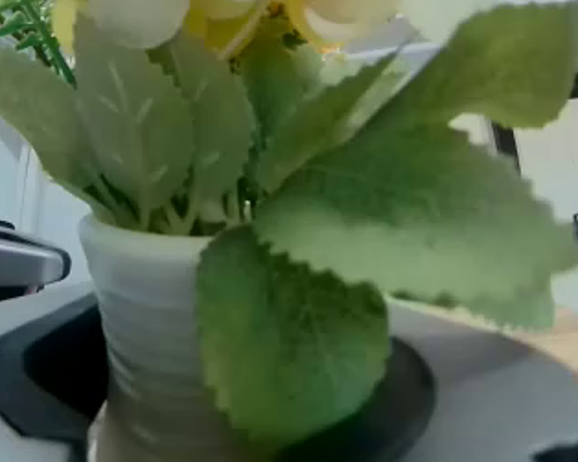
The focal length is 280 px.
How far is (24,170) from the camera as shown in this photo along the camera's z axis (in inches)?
64.04

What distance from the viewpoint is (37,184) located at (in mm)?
1833

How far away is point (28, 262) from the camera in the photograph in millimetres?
146

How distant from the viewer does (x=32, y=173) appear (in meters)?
1.666

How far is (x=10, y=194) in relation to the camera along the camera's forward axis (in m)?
1.691

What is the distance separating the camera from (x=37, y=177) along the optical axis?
181.4 centimetres

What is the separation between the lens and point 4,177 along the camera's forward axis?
1.620 m

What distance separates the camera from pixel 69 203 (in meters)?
1.792
